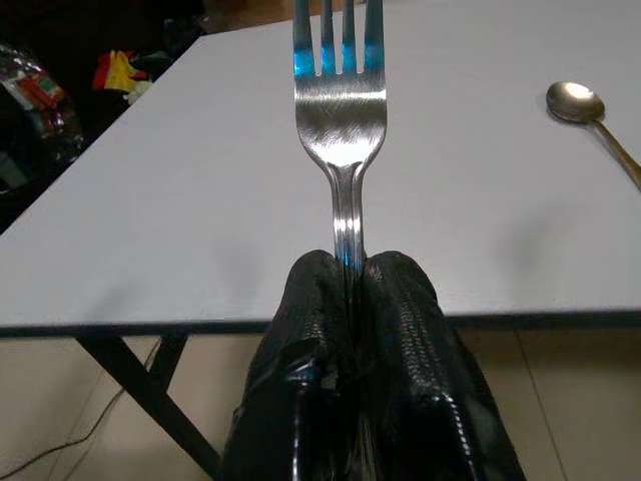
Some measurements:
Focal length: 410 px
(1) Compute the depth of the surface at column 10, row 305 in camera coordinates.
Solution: 297mm
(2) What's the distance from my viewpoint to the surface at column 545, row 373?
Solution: 823mm
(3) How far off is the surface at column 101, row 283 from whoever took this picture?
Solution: 295mm
